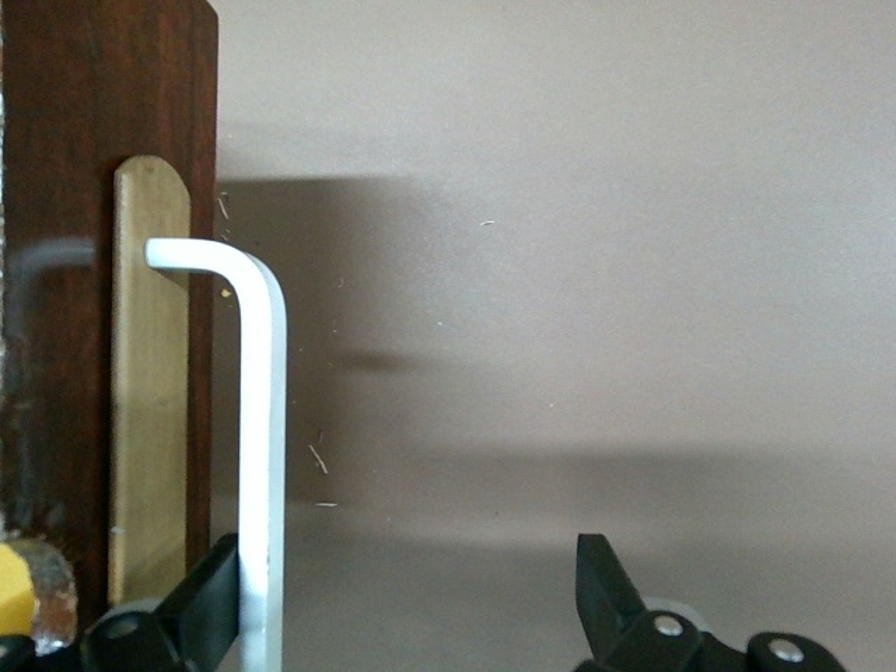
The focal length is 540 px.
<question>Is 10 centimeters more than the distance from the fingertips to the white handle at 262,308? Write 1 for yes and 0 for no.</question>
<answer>1</answer>
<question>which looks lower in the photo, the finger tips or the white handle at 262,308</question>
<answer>the finger tips</answer>
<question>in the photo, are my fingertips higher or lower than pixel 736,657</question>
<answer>higher</answer>
